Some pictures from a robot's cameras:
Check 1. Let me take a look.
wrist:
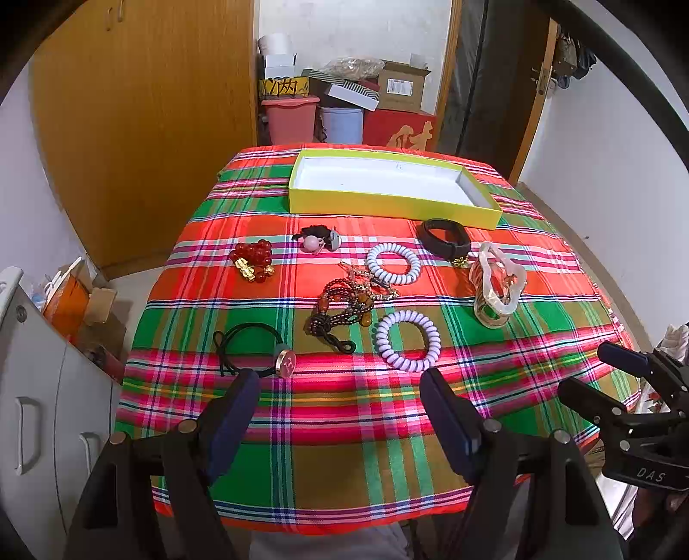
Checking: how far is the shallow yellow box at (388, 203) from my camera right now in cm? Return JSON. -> {"answer_cm": 29.4}
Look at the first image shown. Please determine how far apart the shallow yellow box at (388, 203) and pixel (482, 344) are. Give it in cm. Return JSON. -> {"answer_cm": 19.0}
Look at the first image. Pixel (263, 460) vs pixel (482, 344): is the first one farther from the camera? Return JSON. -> {"answer": false}
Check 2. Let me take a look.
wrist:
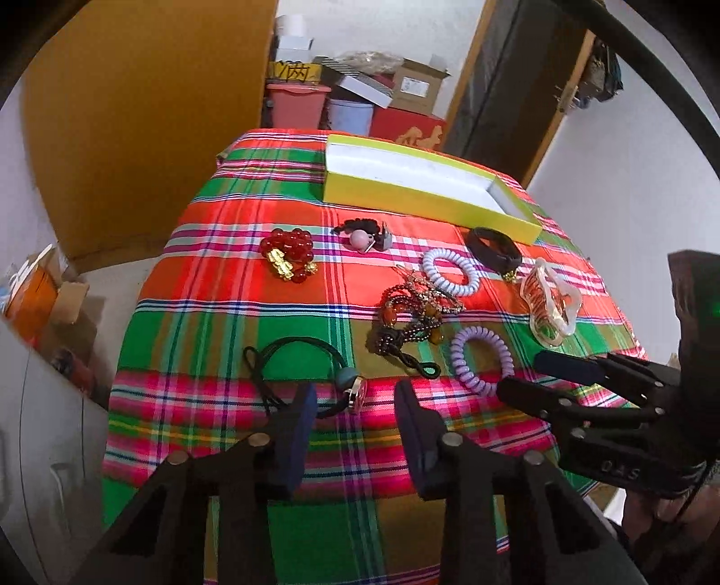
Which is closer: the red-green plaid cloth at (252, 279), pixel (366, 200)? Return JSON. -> {"answer": "red-green plaid cloth at (252, 279)"}
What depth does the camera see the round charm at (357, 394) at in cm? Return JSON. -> {"answer_cm": 13.2}
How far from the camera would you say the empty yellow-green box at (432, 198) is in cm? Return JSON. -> {"answer_cm": 26.1}
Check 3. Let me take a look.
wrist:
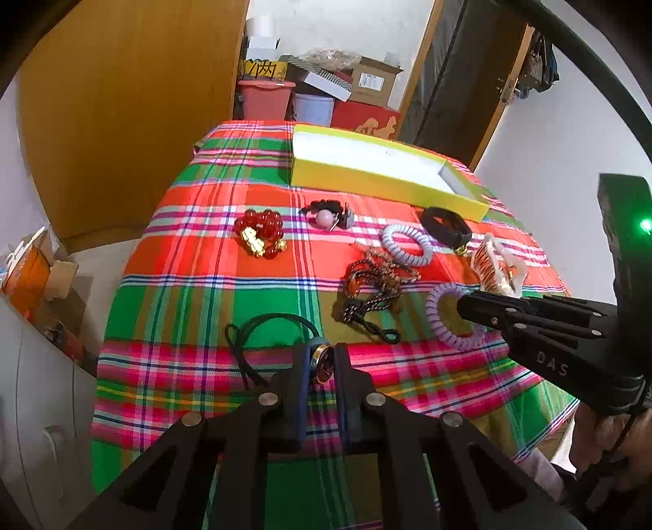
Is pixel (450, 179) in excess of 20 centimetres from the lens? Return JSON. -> {"answer": true}
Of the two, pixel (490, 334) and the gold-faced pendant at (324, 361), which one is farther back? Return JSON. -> {"answer": "pixel (490, 334)"}
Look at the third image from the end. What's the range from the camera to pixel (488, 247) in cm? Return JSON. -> {"answer_cm": 23.1}
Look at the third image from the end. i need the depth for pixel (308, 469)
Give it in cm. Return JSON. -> {"answer_cm": 13.7}
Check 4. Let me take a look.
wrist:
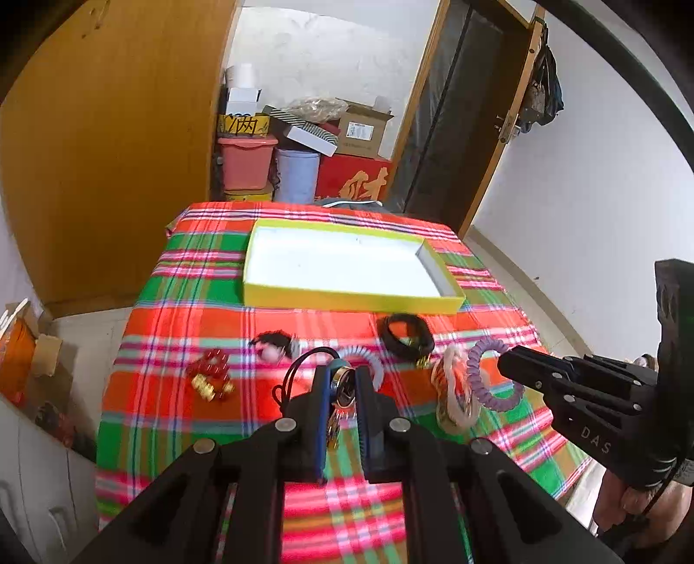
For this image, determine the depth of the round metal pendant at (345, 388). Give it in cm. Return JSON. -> {"answer_cm": 11.7}
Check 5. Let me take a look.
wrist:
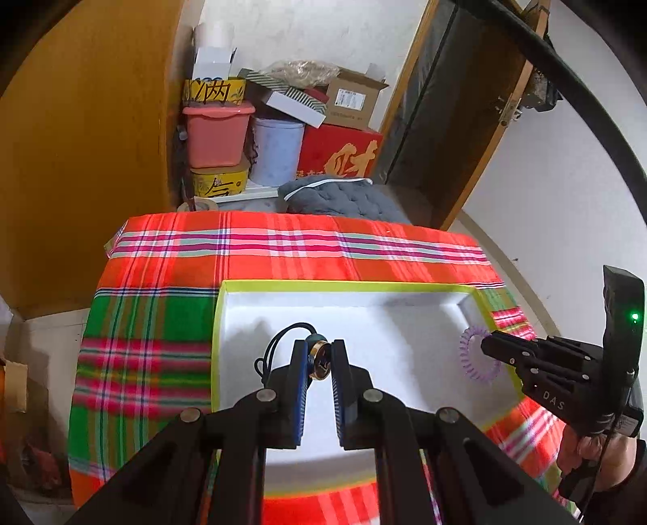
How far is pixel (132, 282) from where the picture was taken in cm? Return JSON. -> {"answer_cm": 18.9}
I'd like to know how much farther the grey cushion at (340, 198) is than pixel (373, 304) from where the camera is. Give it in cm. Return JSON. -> {"answer_cm": 55.4}
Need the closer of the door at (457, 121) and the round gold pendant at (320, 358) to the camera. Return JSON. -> {"answer": "round gold pendant"}
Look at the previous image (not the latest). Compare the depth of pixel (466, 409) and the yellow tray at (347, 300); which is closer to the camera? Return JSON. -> {"answer": "pixel (466, 409)"}
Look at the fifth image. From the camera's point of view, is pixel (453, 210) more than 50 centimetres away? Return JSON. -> {"answer": true}
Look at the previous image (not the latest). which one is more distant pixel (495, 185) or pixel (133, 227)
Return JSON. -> {"answer": "pixel (495, 185)"}
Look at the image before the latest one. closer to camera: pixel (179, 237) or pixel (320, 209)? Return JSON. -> {"answer": "pixel (179, 237)"}
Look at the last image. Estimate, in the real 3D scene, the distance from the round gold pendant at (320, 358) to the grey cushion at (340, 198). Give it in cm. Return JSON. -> {"answer_cm": 75.1}
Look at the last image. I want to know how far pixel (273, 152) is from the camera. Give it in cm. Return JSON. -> {"answer_cm": 77.8}
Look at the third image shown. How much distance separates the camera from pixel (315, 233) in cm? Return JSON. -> {"answer_cm": 21.4}
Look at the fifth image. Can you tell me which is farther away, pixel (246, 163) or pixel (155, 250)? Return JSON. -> {"answer": "pixel (246, 163)"}
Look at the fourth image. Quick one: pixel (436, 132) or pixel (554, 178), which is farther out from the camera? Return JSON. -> {"answer": "pixel (436, 132)"}
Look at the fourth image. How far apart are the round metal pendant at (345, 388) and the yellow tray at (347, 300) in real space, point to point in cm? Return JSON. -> {"answer_cm": 18.7}
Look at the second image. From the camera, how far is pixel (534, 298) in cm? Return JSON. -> {"answer_cm": 21.7}
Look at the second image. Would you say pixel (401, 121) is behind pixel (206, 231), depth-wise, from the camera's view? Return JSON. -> {"answer": true}
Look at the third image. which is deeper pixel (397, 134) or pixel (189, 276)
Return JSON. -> {"answer": "pixel (397, 134)"}
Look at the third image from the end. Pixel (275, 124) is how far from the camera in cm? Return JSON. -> {"answer_cm": 40.4}
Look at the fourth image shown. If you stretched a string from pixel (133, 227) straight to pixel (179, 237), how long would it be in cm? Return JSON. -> {"answer_cm": 46.9}
